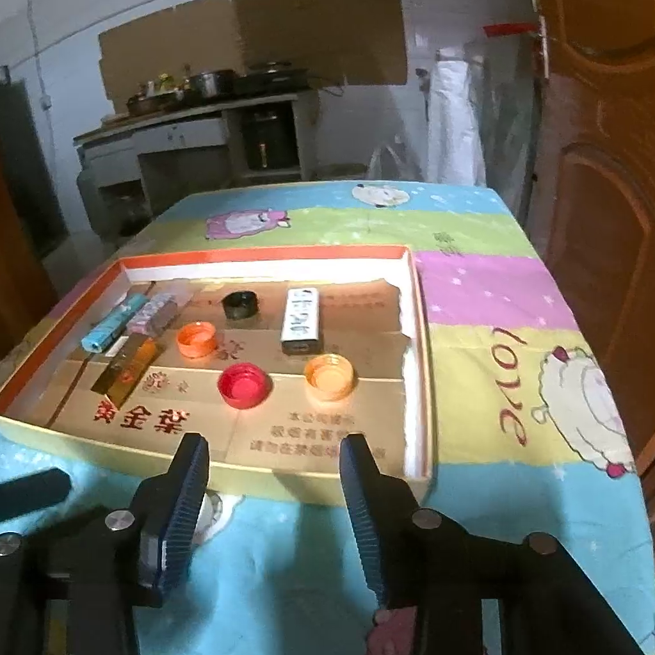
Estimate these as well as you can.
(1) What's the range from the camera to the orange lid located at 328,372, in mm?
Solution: About 249 mm
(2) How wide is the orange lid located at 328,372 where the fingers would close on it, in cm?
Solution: About 3.0 cm
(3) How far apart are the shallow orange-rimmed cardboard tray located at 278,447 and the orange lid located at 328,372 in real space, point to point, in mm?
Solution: About 58 mm
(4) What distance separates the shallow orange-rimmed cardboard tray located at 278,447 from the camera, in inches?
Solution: About 8.8 in
